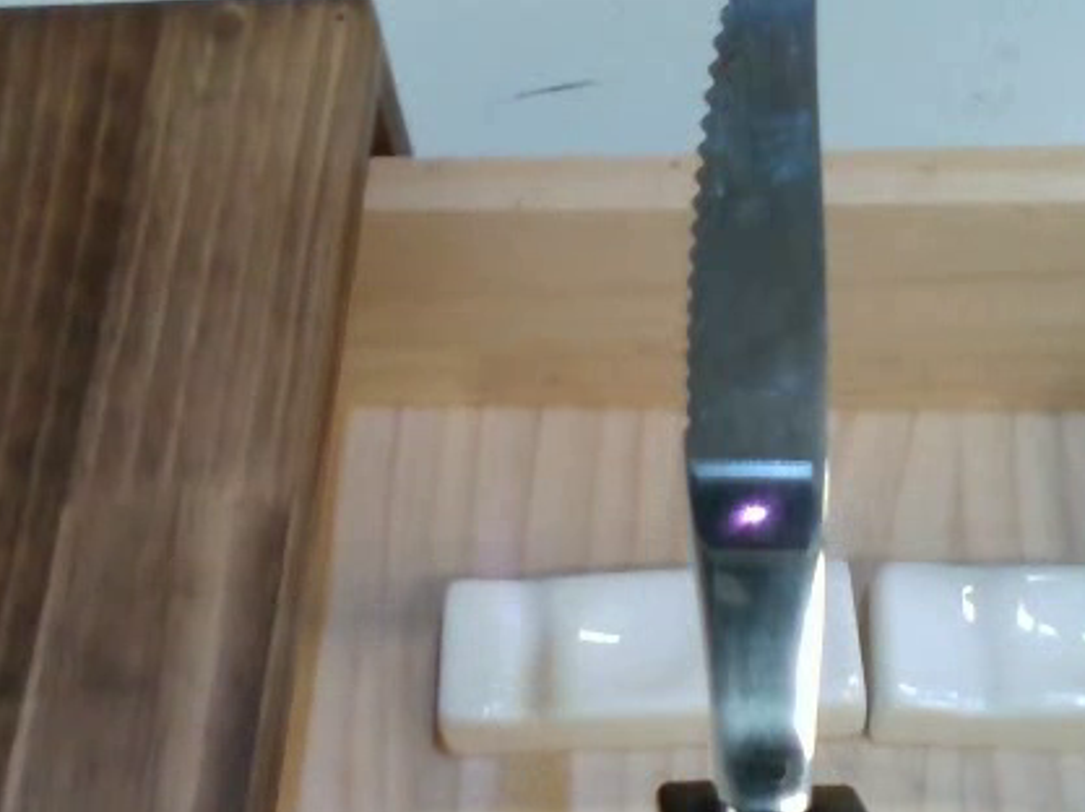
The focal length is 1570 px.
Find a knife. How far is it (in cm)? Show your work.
Location: (758, 225)
Edge pixels: (690, 396), (826, 396)
Apparent size = 826 - 690 = 136 px
Actual size ≈ 1.3 cm
Depth = focal length × actual size / apparent size = 1570 × 1.3 / 136 = 15.0 cm
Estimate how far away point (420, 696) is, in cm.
41.5
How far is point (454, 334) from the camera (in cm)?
41.2
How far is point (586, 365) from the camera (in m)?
0.421
